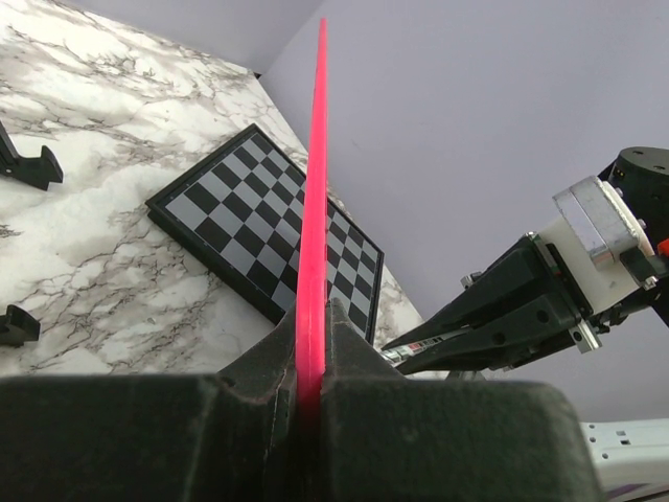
So how far away from us is point (287, 244) in this picture in inches? Answer in JSON. Answer: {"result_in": 21}
Need to know the nearer one: point (414, 220) or point (526, 423). Answer in JSON. Answer: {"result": "point (526, 423)"}
How much distance lies between point (558, 27) and point (287, 244), point to point in inches? Answer in JSON. Answer: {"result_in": 21}
What's the straight distance from point (526, 423) over to point (414, 220) in inches? Answer in JSON. Answer: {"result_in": 30}
Answer this for the image: point (341, 237) closer to the camera than point (52, 28)? Answer in JSON. Answer: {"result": false}
what is the distance from camera to point (558, 27) minus the distance to point (199, 260)
In inches, please. Answer in JSON. Answer: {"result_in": 8}
Please compute the straight-line distance between point (52, 28) and point (341, 237). In inches, please. Answer in JSON. Answer: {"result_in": 18}
